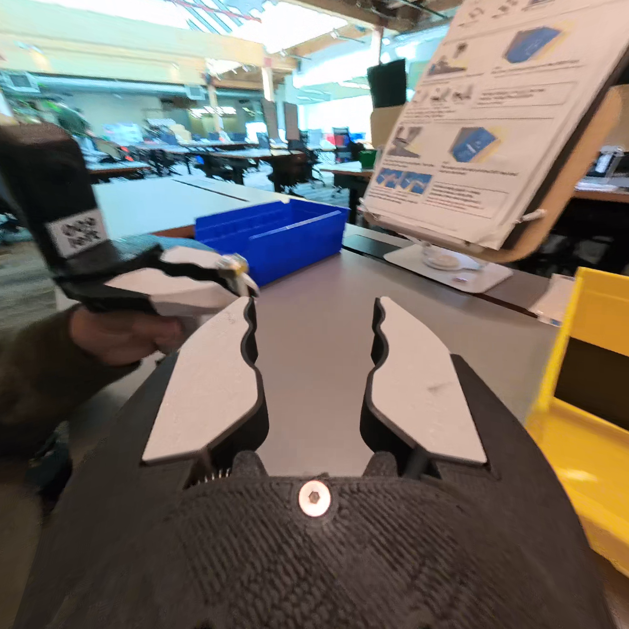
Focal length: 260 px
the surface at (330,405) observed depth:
0.293 metres.
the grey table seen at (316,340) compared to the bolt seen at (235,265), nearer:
The bolt.
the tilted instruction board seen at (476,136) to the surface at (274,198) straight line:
0.762 metres.
